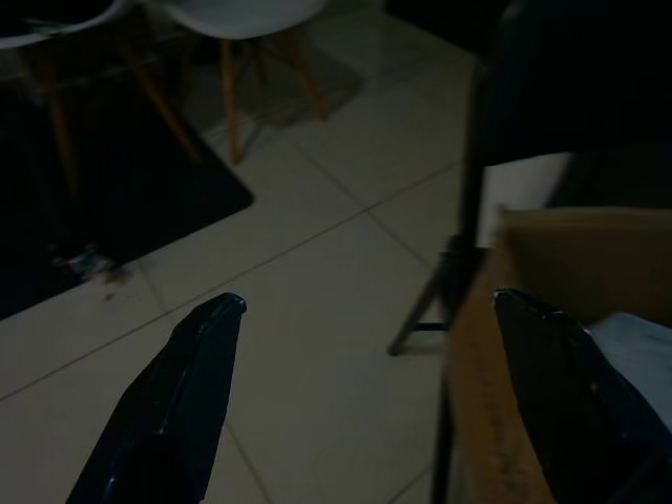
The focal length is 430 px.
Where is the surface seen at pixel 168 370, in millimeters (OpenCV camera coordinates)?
(-30, 21, 75)

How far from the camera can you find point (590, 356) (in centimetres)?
7.6

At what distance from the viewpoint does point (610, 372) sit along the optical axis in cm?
7.3

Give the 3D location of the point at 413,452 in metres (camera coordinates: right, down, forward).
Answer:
(0.138, 0.373, 0.793)

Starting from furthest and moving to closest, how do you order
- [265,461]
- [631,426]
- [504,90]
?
1. [265,461]
2. [504,90]
3. [631,426]

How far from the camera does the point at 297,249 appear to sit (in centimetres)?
104.3

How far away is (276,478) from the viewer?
76.8 cm

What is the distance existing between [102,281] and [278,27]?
702 mm

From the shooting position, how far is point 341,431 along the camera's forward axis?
2.658 feet

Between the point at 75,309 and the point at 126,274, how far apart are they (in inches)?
4.99

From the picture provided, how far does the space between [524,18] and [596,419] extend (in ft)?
1.169

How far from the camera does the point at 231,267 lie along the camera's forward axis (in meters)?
1.010

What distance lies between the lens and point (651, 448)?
6.2 centimetres

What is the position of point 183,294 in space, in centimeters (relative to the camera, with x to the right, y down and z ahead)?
(-35.1, 9.7, 96.2)

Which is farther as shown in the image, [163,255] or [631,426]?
[163,255]

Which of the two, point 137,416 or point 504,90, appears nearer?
point 137,416

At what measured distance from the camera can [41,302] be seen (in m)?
0.950

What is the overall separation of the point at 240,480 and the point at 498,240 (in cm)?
68.8

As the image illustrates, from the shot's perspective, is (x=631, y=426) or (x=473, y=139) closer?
(x=631, y=426)

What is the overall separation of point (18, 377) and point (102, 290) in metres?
0.226

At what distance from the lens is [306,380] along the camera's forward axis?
85.5 centimetres

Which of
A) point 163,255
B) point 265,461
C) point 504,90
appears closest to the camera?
point 504,90

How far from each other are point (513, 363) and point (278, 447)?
78.9 cm
